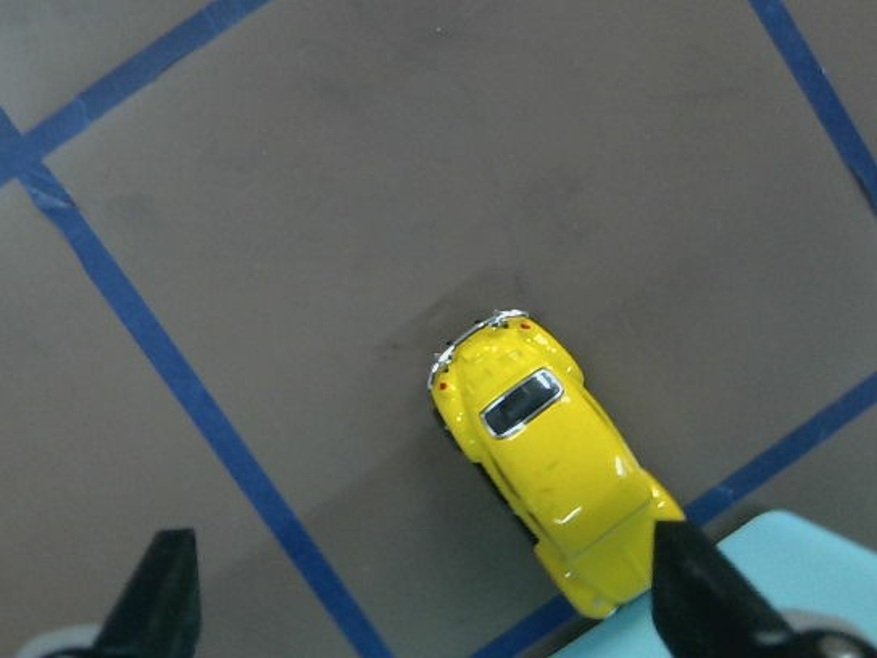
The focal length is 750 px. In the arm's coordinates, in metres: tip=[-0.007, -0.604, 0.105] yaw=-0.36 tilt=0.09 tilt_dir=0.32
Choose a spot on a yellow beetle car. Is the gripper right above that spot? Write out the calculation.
Yellow beetle car: pixel (516, 407)
Going straight down, the gripper lands at: (378, 428)
Offset right in the image: about 0.040 m
Offset up in the image: about 0.012 m
Image right, in the arm's axes = (cos(yaw), sin(yaw)) = (cos(-0.36), sin(-0.36)) = (0.936, -0.352)
Image up, in the arm's axes = (-sin(yaw), cos(yaw)) = (0.352, 0.936)
Move = offset right * image right + offset up * image up = 0.040 * (0.936, -0.352) + 0.012 * (0.352, 0.936) = (0.042, -0.003) m
Target = tip + move = (-0.007, -0.604) + (0.042, -0.003) = (0.035, -0.607) m
Length of the move = sqrt(0.042^2 + (-0.003)^2) = 0.042 m
Lined up (within 0.02 m)? 0.042 >= 0.02, so no
